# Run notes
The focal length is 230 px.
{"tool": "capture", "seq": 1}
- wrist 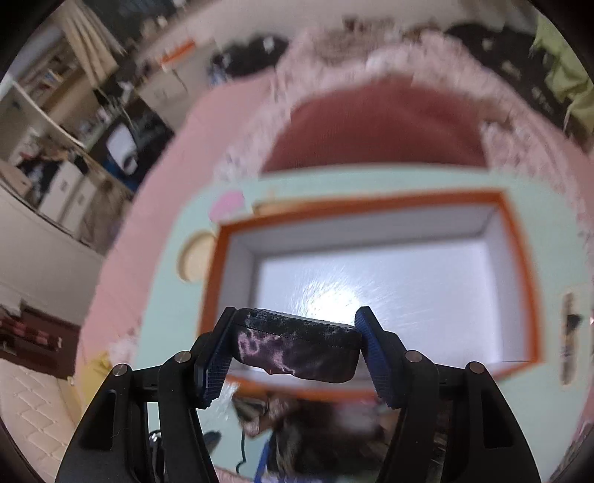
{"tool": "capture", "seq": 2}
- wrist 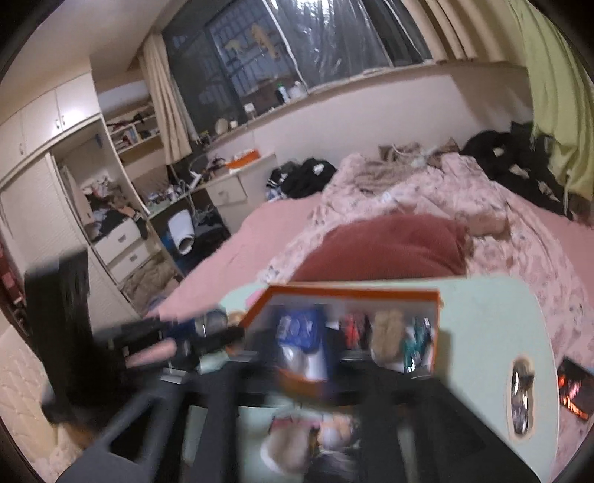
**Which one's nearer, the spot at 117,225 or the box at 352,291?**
The box at 352,291 sits closer.

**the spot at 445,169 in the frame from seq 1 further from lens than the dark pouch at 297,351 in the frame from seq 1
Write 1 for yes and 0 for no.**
1

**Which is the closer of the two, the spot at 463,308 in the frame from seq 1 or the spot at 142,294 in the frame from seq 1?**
The nearer one is the spot at 463,308 in the frame from seq 1.

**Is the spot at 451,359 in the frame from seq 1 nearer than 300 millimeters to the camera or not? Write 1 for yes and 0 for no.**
1

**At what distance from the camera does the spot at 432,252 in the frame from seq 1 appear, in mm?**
Around 180 millimeters.

